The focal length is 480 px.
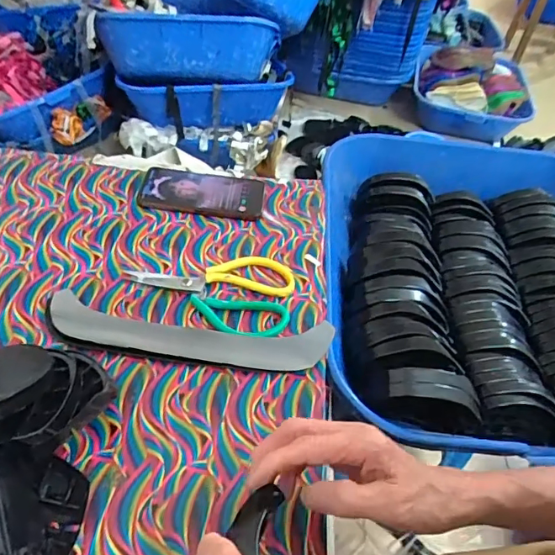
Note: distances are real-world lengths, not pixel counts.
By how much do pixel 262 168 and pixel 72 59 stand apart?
0.793 meters

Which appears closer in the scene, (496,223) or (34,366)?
(34,366)

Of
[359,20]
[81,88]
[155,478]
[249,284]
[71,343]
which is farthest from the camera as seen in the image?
[359,20]

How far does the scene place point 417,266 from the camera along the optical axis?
2.106 feet

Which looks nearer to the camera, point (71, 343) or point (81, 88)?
point (71, 343)

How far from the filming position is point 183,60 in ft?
5.078

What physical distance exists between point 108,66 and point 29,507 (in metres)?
1.556

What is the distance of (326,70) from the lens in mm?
2148

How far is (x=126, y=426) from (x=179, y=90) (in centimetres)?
135.7

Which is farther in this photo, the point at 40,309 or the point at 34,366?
the point at 40,309

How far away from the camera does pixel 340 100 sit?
237.3cm

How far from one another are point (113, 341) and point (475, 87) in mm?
2529

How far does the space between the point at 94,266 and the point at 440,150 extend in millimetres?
695

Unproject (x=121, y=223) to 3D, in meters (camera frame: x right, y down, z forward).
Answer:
(-0.195, -0.068, 0.598)

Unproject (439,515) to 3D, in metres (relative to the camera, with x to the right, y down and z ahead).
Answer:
(0.107, 0.158, 0.317)

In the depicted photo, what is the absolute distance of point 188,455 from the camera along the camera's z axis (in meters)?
0.419

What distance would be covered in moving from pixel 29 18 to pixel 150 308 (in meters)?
1.960

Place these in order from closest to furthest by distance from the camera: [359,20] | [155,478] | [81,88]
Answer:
[155,478]
[81,88]
[359,20]

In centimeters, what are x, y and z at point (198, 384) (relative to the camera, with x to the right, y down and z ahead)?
(-7.7, 10.5, 46.6)

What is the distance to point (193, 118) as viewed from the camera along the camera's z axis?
1670mm

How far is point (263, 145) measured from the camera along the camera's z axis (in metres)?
1.725

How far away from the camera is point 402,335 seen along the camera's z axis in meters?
0.566

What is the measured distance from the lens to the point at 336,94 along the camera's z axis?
2.322 meters
